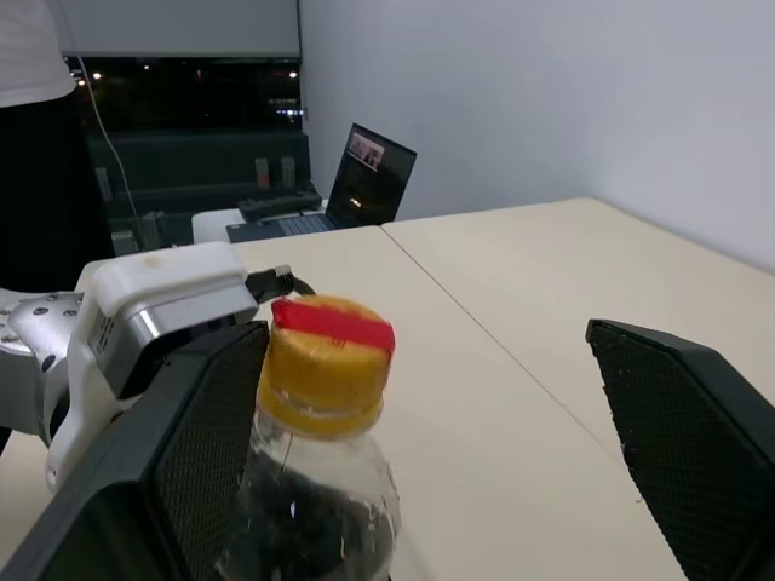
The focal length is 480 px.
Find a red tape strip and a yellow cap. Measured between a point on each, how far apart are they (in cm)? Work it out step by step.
Red tape strip: at (323, 321), depth ≈ 10.3 cm
Yellow cap: at (321, 384), depth ≈ 9.6 cm
Gap in the image plane ≈ 1.2 cm
Depth gap = 10.3 − 9.6 = 0.7 cm
Straight-line distance = √(gap in the image plane² + depth gap²) = √(1.2² + 0.7²) = 1.4 cm
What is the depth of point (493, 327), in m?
0.45
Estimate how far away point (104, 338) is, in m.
0.13
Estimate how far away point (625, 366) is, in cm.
8.9
